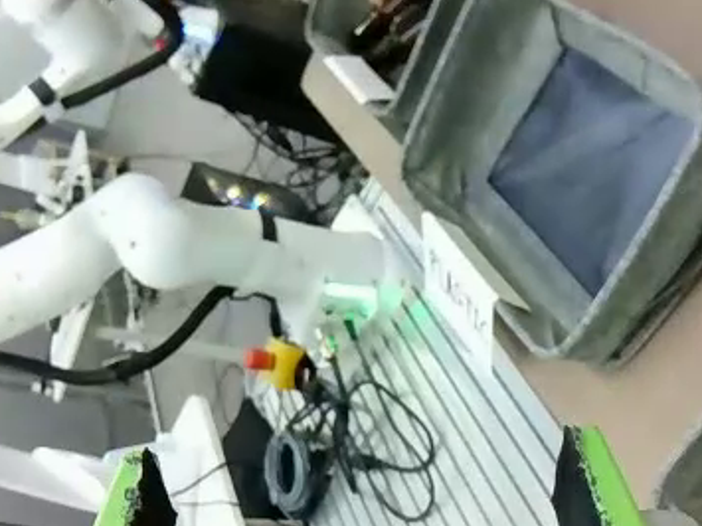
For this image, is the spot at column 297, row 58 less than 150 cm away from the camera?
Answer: No
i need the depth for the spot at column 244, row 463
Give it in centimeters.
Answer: Approximately 145.8 cm
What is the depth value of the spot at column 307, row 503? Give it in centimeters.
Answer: Approximately 105.8 cm
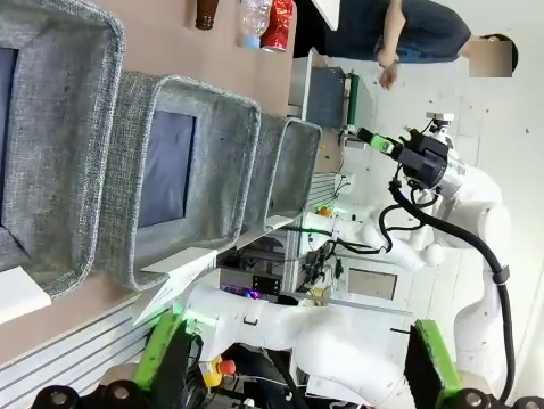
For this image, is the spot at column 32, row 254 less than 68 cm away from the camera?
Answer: Yes
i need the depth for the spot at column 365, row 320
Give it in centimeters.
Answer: Approximately 189.8 cm
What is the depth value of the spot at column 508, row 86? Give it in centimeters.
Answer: Approximately 270.3 cm
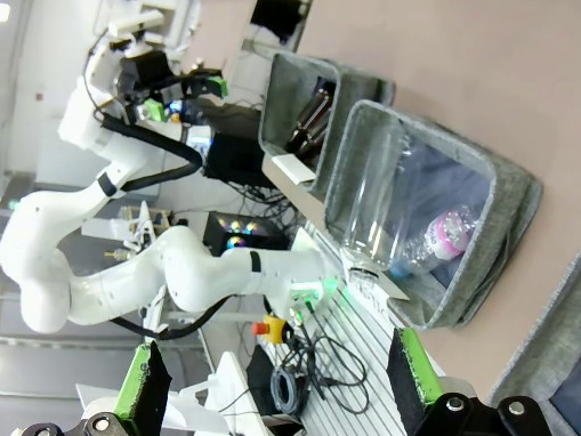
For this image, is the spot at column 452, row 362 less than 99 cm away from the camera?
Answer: Yes
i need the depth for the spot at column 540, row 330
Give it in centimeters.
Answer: Approximately 34.0 cm
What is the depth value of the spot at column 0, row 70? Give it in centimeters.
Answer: Approximately 357.8 cm
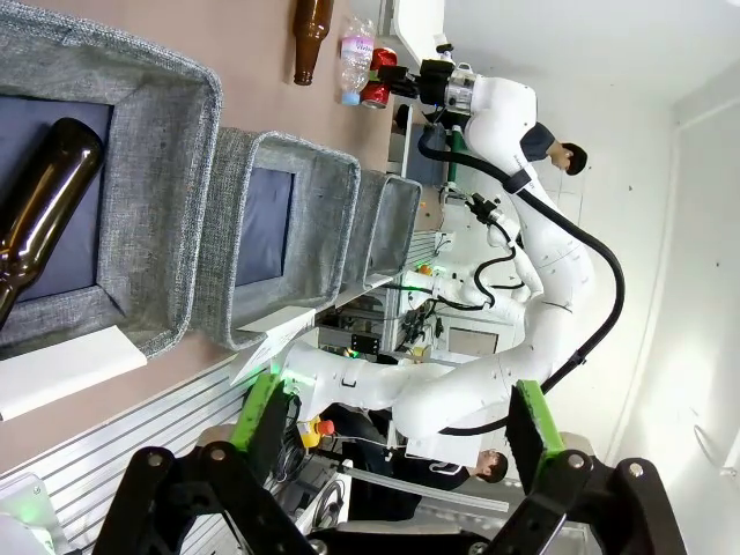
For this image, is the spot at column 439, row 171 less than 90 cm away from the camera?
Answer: No
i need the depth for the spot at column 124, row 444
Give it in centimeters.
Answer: Approximately 52.8 cm
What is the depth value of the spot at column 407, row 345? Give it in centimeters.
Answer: Approximately 214.8 cm
